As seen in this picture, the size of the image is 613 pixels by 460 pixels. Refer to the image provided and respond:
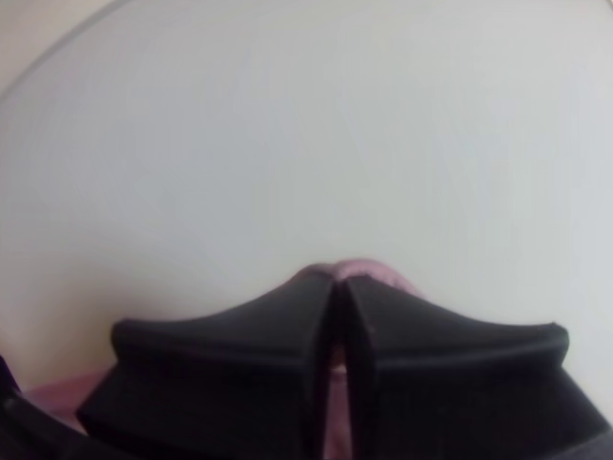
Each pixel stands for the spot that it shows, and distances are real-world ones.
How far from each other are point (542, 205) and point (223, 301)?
0.48 metres

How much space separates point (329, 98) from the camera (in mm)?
429

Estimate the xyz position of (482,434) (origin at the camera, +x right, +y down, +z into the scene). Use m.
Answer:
(0.021, 0.026, 0.030)

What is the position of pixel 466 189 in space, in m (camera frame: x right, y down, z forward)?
(0.214, -0.052, 0.395)

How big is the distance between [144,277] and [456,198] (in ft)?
1.59

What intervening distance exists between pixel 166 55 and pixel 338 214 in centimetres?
42.0

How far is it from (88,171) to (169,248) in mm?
247

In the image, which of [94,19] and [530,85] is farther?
[94,19]

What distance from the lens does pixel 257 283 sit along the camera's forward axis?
439mm

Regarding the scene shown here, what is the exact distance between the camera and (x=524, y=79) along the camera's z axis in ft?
1.24

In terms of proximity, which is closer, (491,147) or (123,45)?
(491,147)

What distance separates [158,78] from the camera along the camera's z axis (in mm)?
483

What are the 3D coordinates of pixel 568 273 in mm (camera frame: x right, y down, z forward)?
(386, 79, 363)

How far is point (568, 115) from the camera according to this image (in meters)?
0.36

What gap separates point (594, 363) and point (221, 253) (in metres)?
0.64

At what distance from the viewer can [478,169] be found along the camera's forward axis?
0.39 metres

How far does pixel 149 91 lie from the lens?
485mm

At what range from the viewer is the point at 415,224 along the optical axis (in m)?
0.41

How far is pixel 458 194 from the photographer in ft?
1.30

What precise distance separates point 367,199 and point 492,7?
1.361ft
